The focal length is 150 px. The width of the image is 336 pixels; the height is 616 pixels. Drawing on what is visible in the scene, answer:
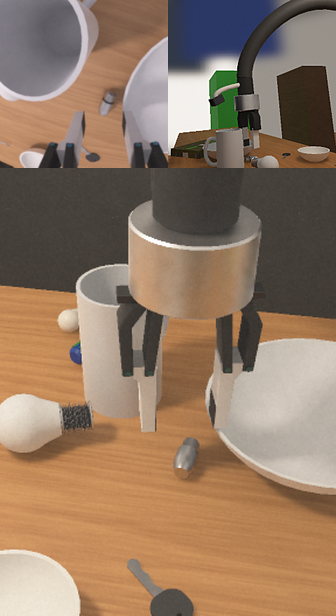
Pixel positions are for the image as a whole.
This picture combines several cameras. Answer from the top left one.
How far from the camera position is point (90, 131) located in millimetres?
233

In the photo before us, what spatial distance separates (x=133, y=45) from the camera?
17.1 centimetres

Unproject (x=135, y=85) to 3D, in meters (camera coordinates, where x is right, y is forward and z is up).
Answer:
(0.062, 0.167, -0.002)

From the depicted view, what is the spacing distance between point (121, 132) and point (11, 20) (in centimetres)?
21.7

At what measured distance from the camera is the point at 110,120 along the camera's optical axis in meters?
0.219

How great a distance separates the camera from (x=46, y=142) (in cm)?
26.0

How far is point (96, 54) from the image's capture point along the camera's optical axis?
18.2cm

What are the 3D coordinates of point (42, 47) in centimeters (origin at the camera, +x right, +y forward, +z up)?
(-4.9, 16.1, 4.2)

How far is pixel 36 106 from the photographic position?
0.228m

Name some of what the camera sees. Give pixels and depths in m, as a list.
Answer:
- key (90,156): 0.255 m
- mug (41,33): 0.164 m
- plug (106,103): 0.188 m

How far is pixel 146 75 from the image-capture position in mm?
170

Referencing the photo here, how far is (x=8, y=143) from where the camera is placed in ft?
0.927
